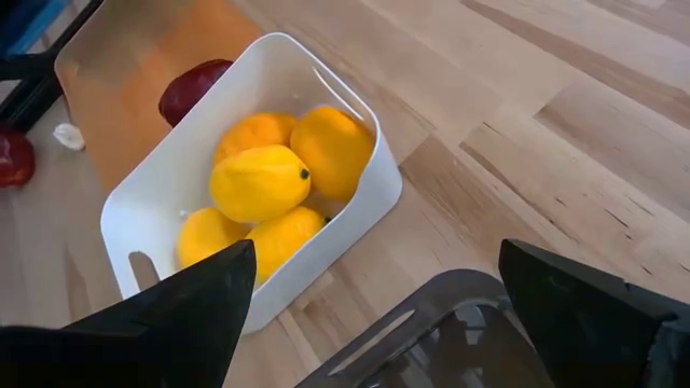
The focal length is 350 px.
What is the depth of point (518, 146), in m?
0.238
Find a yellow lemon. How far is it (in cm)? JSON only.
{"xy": [260, 183], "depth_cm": 20.9}
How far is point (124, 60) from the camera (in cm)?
45.3
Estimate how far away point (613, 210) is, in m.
0.206
